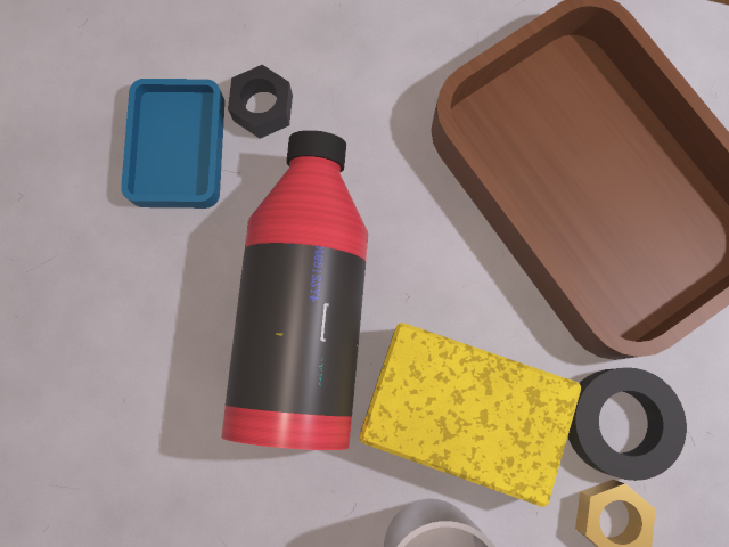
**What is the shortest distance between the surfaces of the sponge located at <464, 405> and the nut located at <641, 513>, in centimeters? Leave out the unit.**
2.3

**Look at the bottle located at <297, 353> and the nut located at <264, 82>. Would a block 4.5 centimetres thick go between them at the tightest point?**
no

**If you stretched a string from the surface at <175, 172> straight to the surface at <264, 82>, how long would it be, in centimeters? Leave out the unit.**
7.1

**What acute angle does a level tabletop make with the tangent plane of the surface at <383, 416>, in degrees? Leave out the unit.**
0

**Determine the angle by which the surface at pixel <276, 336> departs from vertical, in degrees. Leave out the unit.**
78

